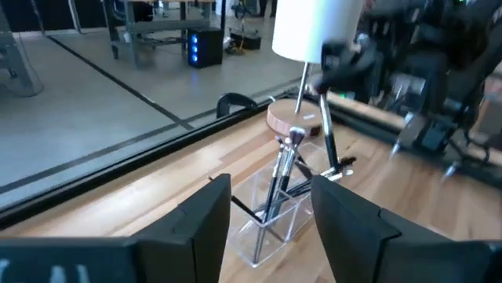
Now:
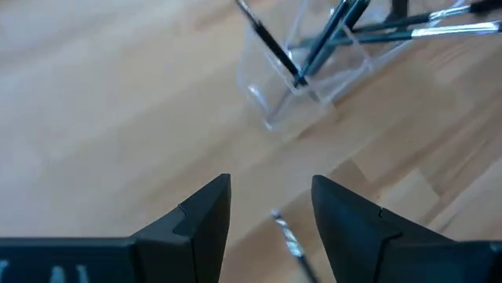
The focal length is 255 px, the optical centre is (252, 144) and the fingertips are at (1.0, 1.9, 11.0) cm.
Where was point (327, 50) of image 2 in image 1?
[276, 207]
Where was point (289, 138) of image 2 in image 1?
[270, 272]
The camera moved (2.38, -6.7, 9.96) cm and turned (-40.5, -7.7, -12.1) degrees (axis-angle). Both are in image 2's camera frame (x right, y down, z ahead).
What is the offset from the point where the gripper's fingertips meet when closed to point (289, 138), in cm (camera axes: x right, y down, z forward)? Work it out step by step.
Same point in image 1: (270, 272)
Lens distortion: small
Corrected for the turn = (270, 272) rotated by (40.5, 7.7, 12.1) degrees = (296, 87)
Shift in y = 87 − 138 = -51 px
Pixels from centre = 87 − 144 = -57 px
Depth = (focal length × move down − pixels from centre × move ahead) / shift = (255 × (-6.7) − (-57) × 9.96) / (-51) = (-1708.5 − (-567.72)) / (-51) = -1140.78 / (-51) = 22.4 cm
Right of the camera = (x − centre x) × depth / focal length = (289 − 252) × 22.4 / 255 = 3.3 cm
Down from the camera = (y − centre y) × depth / focal length = (138 − 144) × 22.4 / 255 = -0.5 cm
From the fingertips = (right, down, depth) − fingertips = (3.3, -0.5, 22.4) − (1.0, 1.9, 11.0) = (2.3, -2.4, 11.4) cm
Between the fingers? no
